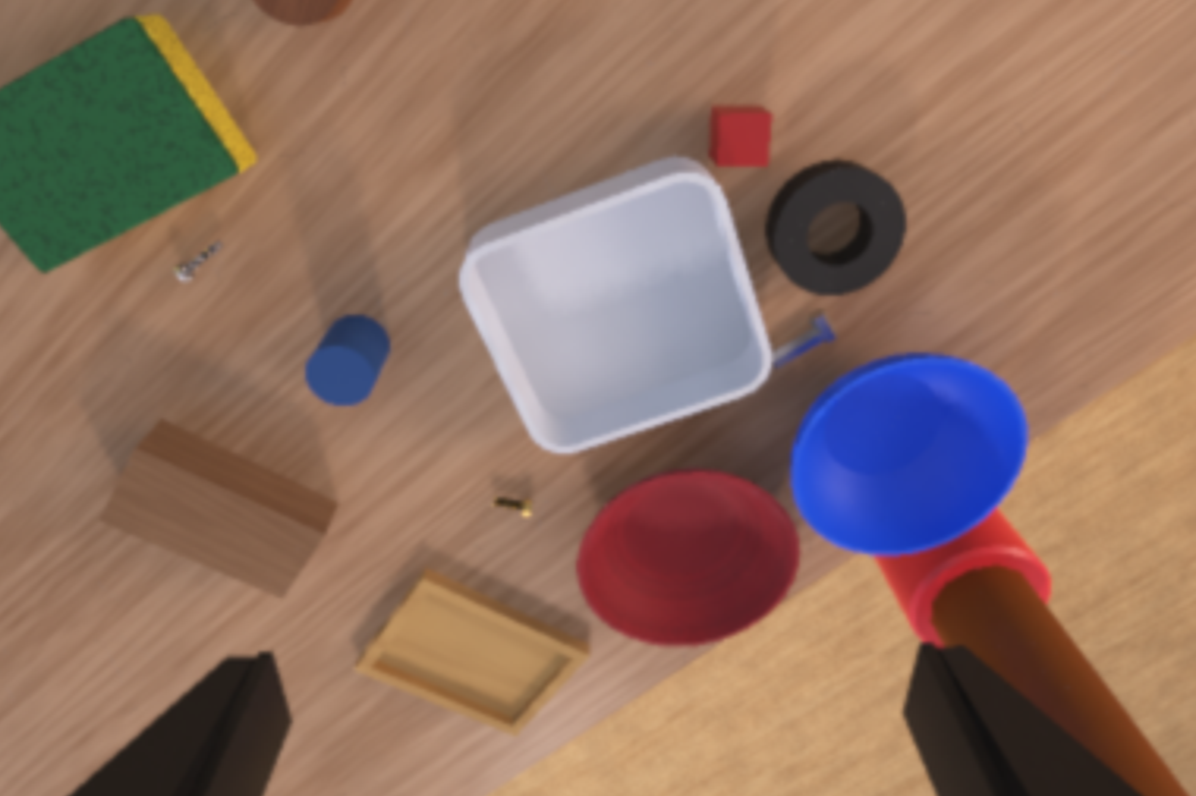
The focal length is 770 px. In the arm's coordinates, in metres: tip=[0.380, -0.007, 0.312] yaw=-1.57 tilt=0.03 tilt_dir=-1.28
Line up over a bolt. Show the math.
Bolt: pixel (190, 269)
Going straight down, the gripper lands at: (571, 159)
Error right in the picture ≈ -0.187 m
Error up in the picture ≈ -0.050 m
Picture right, in the arm's axes = (cos(yaw), sin(yaw)) = (cos(-1.57), sin(-1.57)) = (0.001, -1.000)
Picture up, in the arm's axes = (-sin(yaw), cos(yaw)) = (1.000, 0.001)
Move = error right · picture right + error up · picture up = -0.187 · (0.001, -1.000) + (-0.050) · (1.000, 0.001) = (-0.050, 0.187) m
Goal = tip + move = (0.380, -0.007) + (-0.050, 0.187) = (0.330, 0.180) m
Distance to move = √((-0.050)² + 0.187²) = 0.194 m
Lined up to begin with (within 0.02 m)? 0.194 ≥ 0.02, so no
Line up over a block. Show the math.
Block: pixel (741, 136)
Going straight down, the gripper lands at: (571, 159)
Error right in the picture ≈ 0.076 m
Error up in the picture ≈ 0.014 m
Picture right, in the arm's axes = (cos(yaw), sin(yaw)) = (cos(-1.57), sin(-1.57)) = (0.001, -1.000)
Picture up, in the arm's axes = (-sin(yaw), cos(yaw)) = (1.000, 0.001)
Move = error right · picture right + error up · picture up = 0.076 · (0.001, -1.000) + 0.014 · (1.000, 0.001) = (0.014, -0.076) m
Goal = tip + move = (0.380, -0.007) + (0.014, -0.076) = (0.394, -0.083) m
Distance to move = √(0.014² + (-0.076)²) = 0.077 m
Lined up to begin with (within 0.02 m)? 0.077 ≥ 0.02, so no
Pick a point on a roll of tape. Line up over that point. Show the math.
Roll of tape: pixel (860, 250)
Going straight down, the gripper lands at: (571, 159)
Error right in the picture ≈ 0.142 m
Error up in the picture ≈ -0.043 m
Picture right, in the arm's axes = (cos(yaw), sin(yaw)) = (cos(-1.57), sin(-1.57)) = (0.001, -1.000)
Picture up, in the arm's axes = (-sin(yaw), cos(yaw)) = (1.000, 0.001)
Move = error right · picture right + error up · picture up = 0.142 · (0.001, -1.000) + (-0.043) · (1.000, 0.001) = (-0.043, -0.142) m
Goal = tip + move = (0.380, -0.007) + (-0.043, -0.142) = (0.337, -0.149) m
Distance to move = √((-0.043)² + (-0.142)²) = 0.148 m
Lined up to begin with (within 0.02 m)? 0.148 ≥ 0.02, so no
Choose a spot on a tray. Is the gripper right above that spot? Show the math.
Tray: pixel (618, 306)
Going straight down, the gripper lands at: (571, 159)
Error right in the picture ≈ 0.023 m
Error up in the picture ≈ -0.075 m
Picture right, in the arm's axes = (cos(yaw), sin(yaw)) = (cos(-1.57), sin(-1.57)) = (0.001, -1.000)
Picture up, in the arm's axes = (-sin(yaw), cos(yaw)) = (1.000, 0.001)
Move = error right · picture right + error up · picture up = 0.023 · (0.001, -1.000) + (-0.075) · (1.000, 0.001) = (-0.075, -0.023) m
Goal = tip + move = (0.380, -0.007) + (-0.075, -0.023) = (0.305, -0.030) m
Distance to move = √((-0.075)² + (-0.023)²) = 0.078 m
Lined up (within 0.02 m)? 0.078 ≥ 0.02, so no
